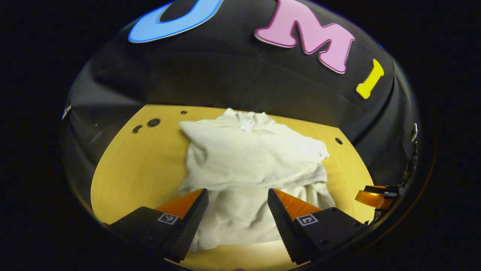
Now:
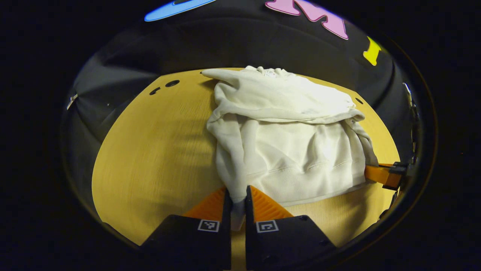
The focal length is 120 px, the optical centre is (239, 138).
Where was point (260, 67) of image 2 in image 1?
[239, 112]
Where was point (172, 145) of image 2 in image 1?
[154, 198]
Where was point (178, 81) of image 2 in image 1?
[159, 121]
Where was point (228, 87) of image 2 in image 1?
[198, 153]
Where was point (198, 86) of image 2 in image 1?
[176, 133]
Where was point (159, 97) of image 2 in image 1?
[141, 139]
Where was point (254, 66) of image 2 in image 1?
[235, 108]
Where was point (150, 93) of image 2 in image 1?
[133, 130]
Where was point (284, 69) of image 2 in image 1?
[264, 112]
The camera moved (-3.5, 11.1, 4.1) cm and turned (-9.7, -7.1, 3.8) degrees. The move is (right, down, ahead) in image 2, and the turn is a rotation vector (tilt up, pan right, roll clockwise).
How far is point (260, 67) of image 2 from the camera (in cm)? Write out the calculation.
Match in image 1: (239, 112)
Lens distortion: too large to triangulate
Depth by eye ≈ 39.2 cm
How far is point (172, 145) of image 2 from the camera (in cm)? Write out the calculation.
Match in image 1: (154, 198)
Lens distortion: too large to triangulate
Depth by eye ≈ 18.3 cm
